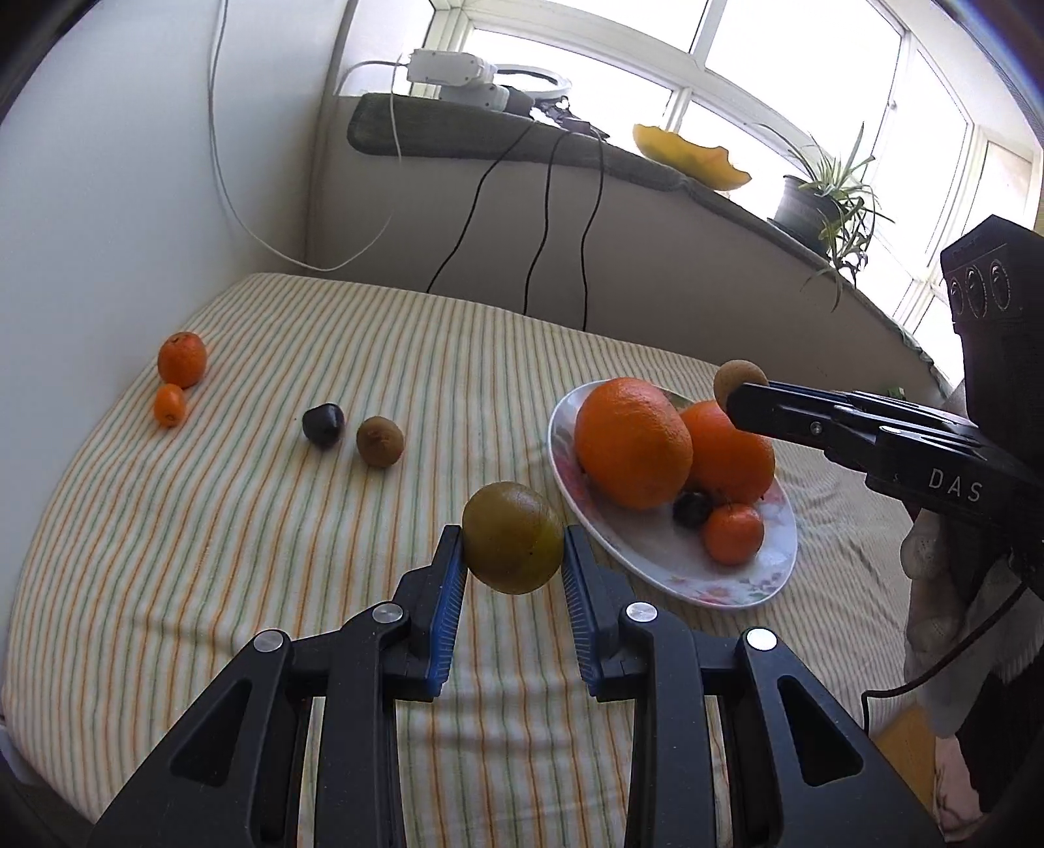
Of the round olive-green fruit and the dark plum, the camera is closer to the round olive-green fruit.
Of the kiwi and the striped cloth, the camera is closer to the striped cloth.
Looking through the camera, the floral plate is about 18 centimetres away.
